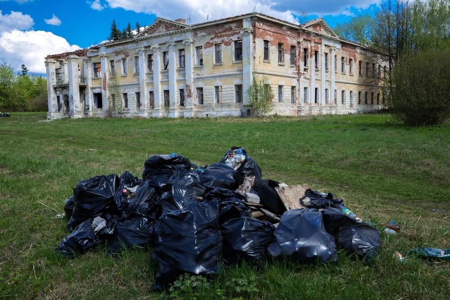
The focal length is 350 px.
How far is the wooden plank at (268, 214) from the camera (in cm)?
402.3
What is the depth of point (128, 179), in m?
5.26
